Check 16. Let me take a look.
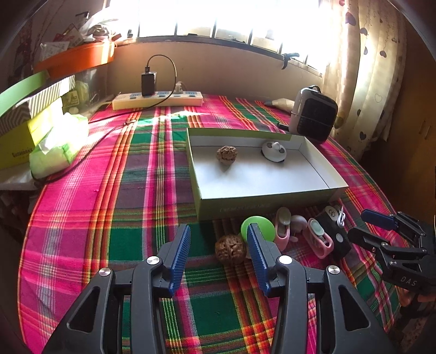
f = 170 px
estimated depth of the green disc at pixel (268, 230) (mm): 145
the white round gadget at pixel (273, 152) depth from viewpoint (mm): 275
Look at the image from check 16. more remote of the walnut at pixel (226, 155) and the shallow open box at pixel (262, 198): walnut
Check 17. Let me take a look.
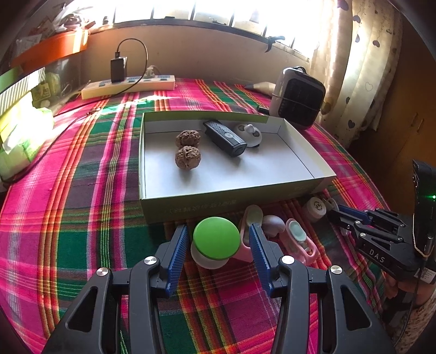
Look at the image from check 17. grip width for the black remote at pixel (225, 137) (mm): 29
